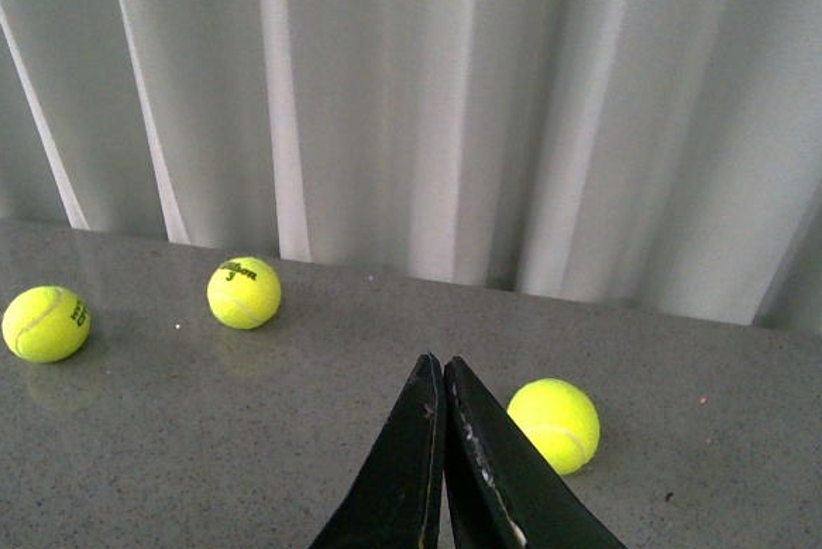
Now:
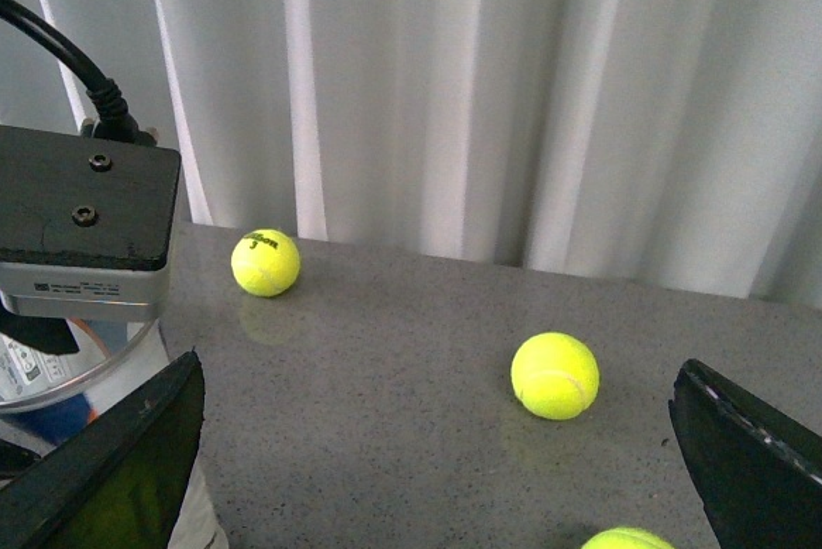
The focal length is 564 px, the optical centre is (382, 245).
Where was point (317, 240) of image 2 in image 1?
[301, 262]
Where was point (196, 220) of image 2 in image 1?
[172, 239]
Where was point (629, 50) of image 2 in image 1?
[633, 68]
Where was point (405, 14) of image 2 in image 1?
[392, 26]
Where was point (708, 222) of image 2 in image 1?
[712, 246]
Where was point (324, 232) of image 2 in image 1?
[308, 252]
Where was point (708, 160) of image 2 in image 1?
[713, 182]
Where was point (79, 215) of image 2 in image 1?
moved
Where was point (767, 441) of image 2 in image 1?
on the gripper
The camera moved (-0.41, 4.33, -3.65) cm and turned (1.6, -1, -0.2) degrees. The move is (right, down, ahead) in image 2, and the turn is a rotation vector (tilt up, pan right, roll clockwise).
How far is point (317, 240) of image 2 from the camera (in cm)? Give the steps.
In image 1: (301, 262)
Lens distortion: small
With the camera's turn undone = (301, 262) rotated by (-1.6, 1, 0.2) degrees = (311, 277)
Shift in y = 277 - 240 = 37 px
Pixels from centre = 277 - 245 = 32 px
Depth = (focal length * move down - pixels from centre * move ahead) / shift = (564 * 4.33 - 32 * (-3.65)) / 37 = (2442.12 - (-116.8)) / 37 = 2558.92 / 37 = 69.2 cm
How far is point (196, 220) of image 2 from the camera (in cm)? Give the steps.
In image 1: (172, 239)
Lens distortion: small
With the camera's turn undone = (172, 239) rotated by (-1.6, 1, 0.2) degrees = (183, 254)
Shift in y = 254 - 220 = 34 px
Pixels from centre = 254 - 245 = 9 px
Depth = (focal length * move down - pixels from centre * move ahead) / shift = (564 * 4.33 - 9 * (-3.65)) / 34 = (2442.12 - (-32.85)) / 34 = 2474.97 / 34 = 72.8 cm
